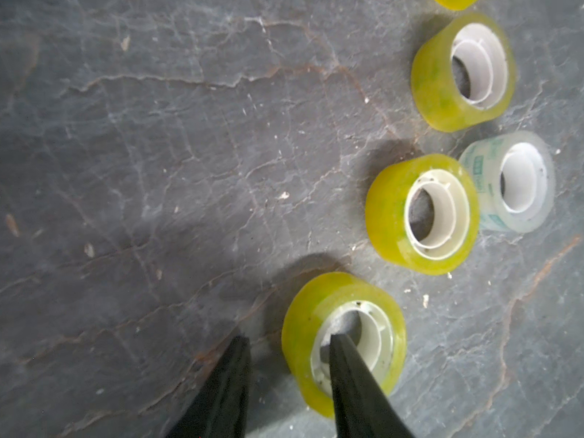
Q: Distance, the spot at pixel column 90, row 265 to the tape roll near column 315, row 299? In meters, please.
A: 0.079 m
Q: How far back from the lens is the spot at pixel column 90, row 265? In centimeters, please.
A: 8.1 cm
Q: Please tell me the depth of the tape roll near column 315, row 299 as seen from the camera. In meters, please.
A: 0.095 m
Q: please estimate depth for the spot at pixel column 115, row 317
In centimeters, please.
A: 8.3 cm
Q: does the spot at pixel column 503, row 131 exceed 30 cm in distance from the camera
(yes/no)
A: no
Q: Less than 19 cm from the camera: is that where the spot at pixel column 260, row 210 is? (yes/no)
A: yes
